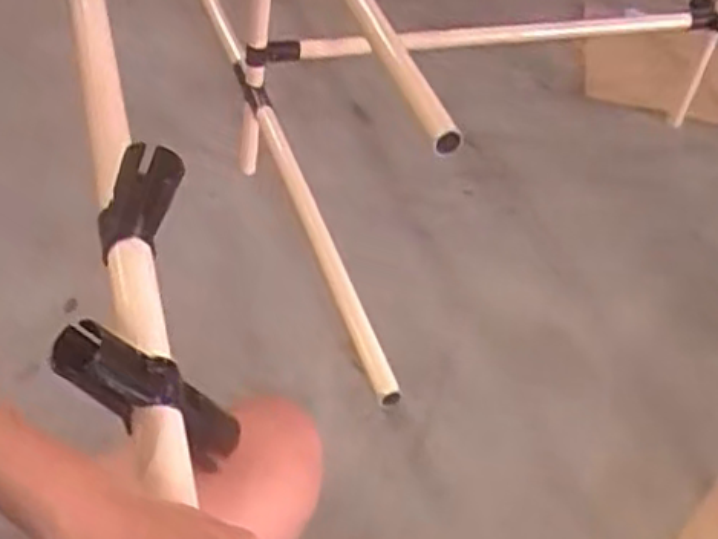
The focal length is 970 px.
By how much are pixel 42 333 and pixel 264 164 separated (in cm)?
40.7

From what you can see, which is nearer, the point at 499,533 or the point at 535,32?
the point at 499,533

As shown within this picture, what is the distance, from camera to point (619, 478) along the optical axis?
4.031 feet

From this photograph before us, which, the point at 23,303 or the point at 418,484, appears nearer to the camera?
the point at 418,484

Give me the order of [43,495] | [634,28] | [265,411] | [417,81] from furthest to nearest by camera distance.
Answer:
[634,28], [417,81], [265,411], [43,495]

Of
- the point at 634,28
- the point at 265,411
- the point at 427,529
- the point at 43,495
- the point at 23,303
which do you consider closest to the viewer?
the point at 43,495

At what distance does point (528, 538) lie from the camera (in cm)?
112.8

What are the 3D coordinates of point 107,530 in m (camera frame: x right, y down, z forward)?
(-0.107, 0.112, 0.411)

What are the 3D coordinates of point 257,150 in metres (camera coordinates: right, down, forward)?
(-0.154, -0.181, 1.478)

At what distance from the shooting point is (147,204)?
1.878 ft

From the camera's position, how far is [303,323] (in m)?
1.213

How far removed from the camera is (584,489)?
1.198 meters

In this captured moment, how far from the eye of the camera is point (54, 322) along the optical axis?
1.325m

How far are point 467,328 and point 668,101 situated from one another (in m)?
0.770

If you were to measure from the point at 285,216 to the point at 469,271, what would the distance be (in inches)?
11.77

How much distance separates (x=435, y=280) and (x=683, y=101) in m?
0.767

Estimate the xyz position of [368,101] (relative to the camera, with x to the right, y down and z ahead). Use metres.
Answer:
(0.015, -0.286, 1.666)

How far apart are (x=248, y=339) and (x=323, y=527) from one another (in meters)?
0.319

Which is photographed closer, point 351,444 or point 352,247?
point 351,444

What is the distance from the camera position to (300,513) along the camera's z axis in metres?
0.614

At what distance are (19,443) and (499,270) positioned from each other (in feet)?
3.580

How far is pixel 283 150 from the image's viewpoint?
1.329m

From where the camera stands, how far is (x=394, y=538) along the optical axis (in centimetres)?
110.1
